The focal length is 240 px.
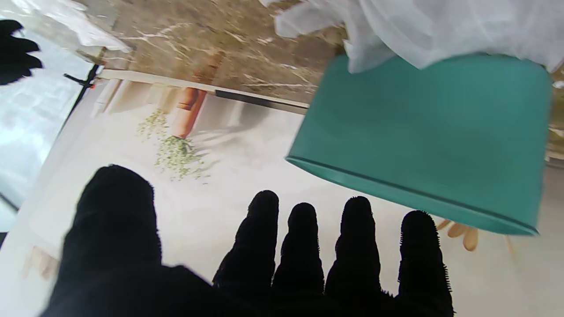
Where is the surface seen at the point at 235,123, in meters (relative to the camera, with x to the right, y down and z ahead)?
(-0.142, -0.109, 0.681)

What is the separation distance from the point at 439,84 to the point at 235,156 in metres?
0.517

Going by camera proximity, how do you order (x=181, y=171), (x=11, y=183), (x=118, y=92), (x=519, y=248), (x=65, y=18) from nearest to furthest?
(x=519, y=248), (x=65, y=18), (x=181, y=171), (x=118, y=92), (x=11, y=183)

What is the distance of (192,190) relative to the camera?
0.673 meters

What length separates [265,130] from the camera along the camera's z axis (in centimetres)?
64.4

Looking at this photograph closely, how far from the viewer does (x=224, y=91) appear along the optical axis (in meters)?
0.622

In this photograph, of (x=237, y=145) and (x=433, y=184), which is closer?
(x=433, y=184)

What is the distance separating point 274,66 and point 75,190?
0.874 m

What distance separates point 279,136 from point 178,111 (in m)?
0.342

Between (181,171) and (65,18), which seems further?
(181,171)

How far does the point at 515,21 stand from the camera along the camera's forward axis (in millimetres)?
181

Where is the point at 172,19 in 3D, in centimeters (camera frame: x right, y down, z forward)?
(-16.8, -21.4, 35.7)

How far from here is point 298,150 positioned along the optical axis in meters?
0.253

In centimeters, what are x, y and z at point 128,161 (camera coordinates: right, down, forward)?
(-51.5, -0.4, 78.5)

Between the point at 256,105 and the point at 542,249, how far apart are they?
63.8 cm

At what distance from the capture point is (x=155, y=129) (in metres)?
0.759

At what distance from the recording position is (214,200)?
63.8 cm

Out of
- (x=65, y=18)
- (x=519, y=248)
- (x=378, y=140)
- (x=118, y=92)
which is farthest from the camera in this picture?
(x=118, y=92)

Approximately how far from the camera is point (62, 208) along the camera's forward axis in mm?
825

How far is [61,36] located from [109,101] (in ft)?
1.103

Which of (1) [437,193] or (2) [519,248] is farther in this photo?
(2) [519,248]

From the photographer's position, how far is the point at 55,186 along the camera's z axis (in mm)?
884

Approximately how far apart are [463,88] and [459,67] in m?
0.023
